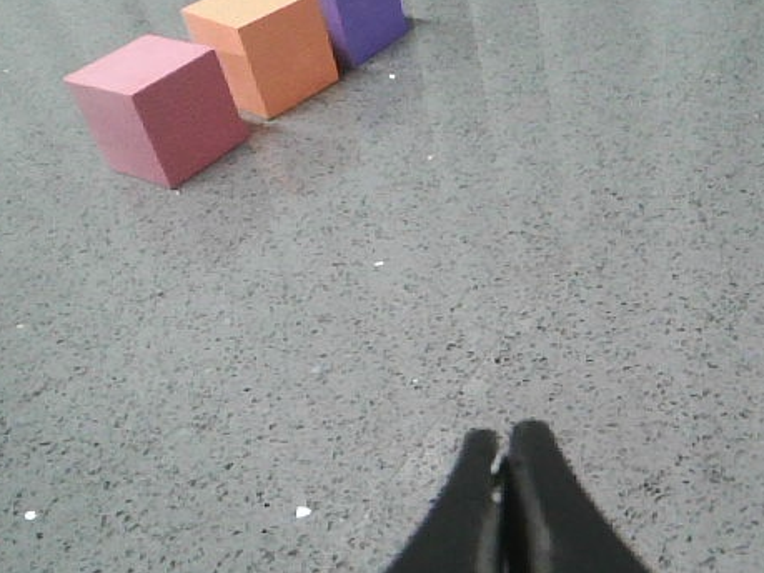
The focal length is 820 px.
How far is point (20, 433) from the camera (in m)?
0.331
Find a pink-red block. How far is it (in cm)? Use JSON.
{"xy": [155, 104], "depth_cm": 44.0}
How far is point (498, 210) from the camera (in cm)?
41.1
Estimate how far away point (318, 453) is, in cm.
30.6
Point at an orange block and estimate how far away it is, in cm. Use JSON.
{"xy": [267, 32], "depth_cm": 49.1}
